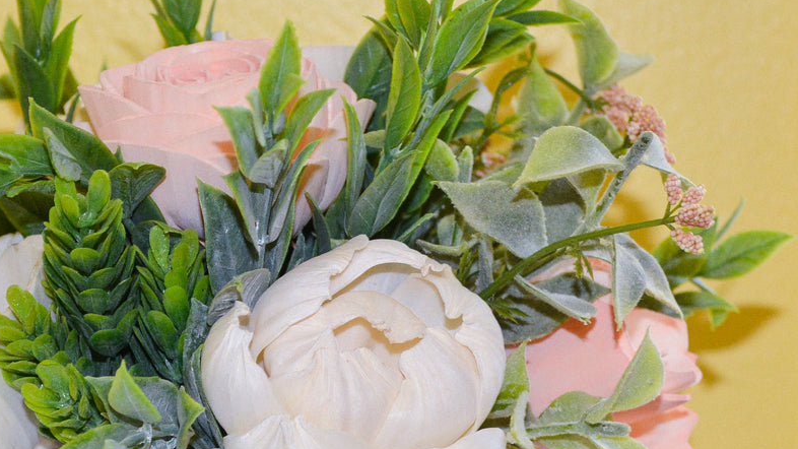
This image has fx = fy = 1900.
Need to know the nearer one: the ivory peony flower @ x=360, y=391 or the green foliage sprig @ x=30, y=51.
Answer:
The ivory peony flower.
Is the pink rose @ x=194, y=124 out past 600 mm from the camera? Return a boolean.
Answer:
False
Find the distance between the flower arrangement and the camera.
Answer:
510 mm.
